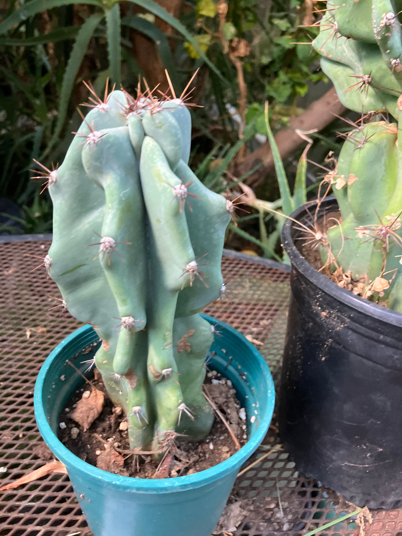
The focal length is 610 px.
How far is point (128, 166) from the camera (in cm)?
34.8
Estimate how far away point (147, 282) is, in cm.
37.5
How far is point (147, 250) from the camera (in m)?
0.373
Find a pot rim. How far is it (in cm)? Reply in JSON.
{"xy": [153, 483], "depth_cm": 36.5}
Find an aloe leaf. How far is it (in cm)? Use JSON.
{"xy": [73, 72], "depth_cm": 74.6}
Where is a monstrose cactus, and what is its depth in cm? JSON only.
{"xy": [140, 259], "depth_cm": 36.4}
